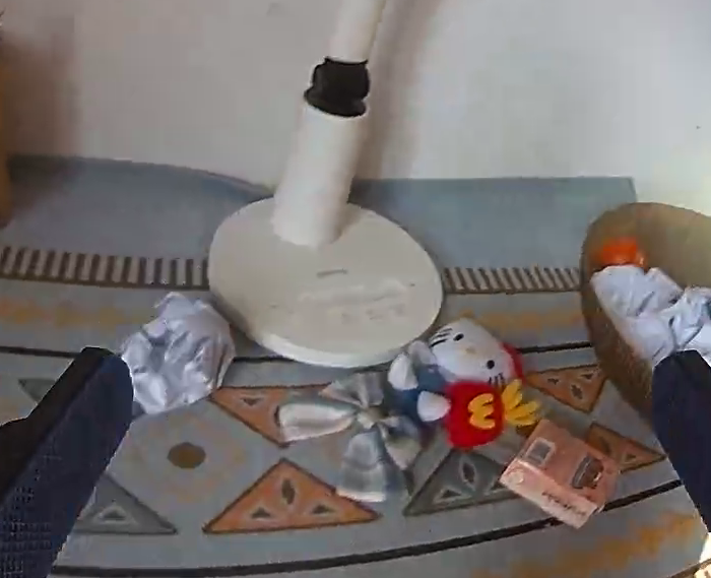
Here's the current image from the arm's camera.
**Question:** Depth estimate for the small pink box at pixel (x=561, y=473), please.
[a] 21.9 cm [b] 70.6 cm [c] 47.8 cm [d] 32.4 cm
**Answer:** d

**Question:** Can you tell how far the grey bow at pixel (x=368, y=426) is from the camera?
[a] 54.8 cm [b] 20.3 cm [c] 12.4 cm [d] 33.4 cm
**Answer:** d

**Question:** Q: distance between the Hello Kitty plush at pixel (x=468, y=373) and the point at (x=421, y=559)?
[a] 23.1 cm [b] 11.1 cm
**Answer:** b

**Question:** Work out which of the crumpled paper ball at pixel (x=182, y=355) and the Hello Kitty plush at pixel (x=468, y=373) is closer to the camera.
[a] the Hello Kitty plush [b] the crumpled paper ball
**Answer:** b

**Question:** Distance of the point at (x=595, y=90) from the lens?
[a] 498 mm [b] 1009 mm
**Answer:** a

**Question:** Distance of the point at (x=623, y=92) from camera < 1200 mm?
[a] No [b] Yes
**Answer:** b

